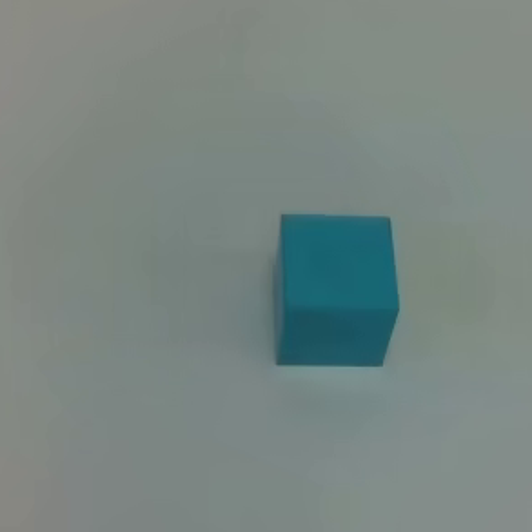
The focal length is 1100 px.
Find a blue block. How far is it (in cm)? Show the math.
Position in the image: (334, 280)
Endpoints: (336, 216), (336, 365)
Span in the image = 365 − 216 = 149 px
Real span ≈ 5.3 cm
Depth = focal length × real span ÷ span in the image = 1100 × 5.3 ÷ 149 = 39.1 cm
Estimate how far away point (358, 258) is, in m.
0.377
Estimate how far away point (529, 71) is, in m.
0.494
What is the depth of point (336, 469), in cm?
37.6
